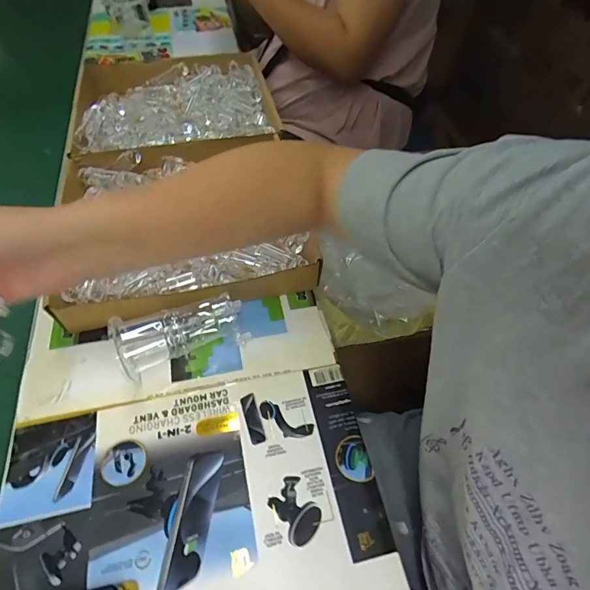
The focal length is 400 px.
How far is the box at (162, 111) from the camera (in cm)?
69.5
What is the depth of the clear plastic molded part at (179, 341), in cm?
44.2
